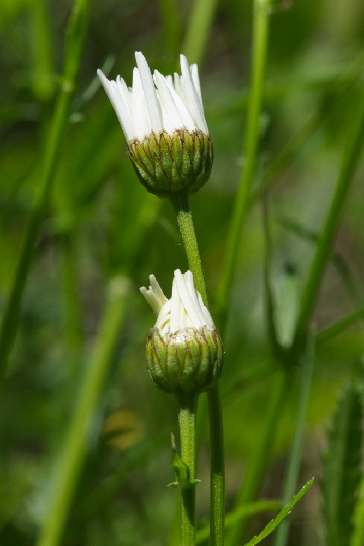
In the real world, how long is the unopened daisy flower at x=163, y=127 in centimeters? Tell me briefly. The overall length of the unopened daisy flower at x=163, y=127 works out to 2.3 cm.
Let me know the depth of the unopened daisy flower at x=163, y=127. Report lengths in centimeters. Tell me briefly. The range from the camera to the unopened daisy flower at x=163, y=127 is 14.5 cm.
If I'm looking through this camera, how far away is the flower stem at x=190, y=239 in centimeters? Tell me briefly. The distance between the lens and the flower stem at x=190, y=239 is 13.8 cm.
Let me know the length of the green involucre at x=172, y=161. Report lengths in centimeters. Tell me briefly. From one end to the other, the green involucre at x=172, y=161 is roughly 1.3 cm.
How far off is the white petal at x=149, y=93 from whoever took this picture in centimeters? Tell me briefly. The white petal at x=149, y=93 sits 14.3 cm from the camera.
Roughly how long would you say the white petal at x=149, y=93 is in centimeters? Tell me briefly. The object referred to as the white petal at x=149, y=93 is roughly 1.3 cm long.
